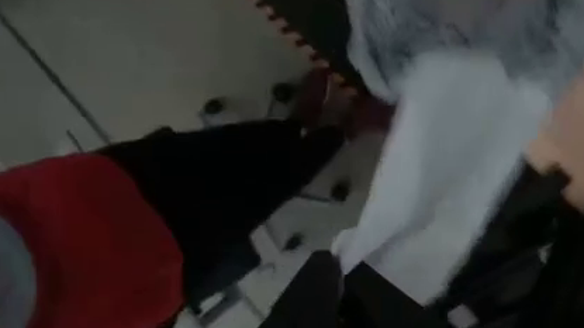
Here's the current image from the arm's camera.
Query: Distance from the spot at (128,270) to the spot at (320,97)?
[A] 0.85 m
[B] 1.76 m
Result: [A] 0.85 m
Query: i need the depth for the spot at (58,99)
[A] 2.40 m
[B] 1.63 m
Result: [A] 2.40 m
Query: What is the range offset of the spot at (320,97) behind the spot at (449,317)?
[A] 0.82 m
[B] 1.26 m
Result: [A] 0.82 m
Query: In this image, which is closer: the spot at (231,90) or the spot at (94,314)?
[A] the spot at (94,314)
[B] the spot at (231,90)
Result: [A] the spot at (94,314)
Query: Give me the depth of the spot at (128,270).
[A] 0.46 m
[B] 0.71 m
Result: [B] 0.71 m
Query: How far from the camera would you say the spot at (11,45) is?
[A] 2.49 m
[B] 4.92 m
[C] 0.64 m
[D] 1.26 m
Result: [A] 2.49 m
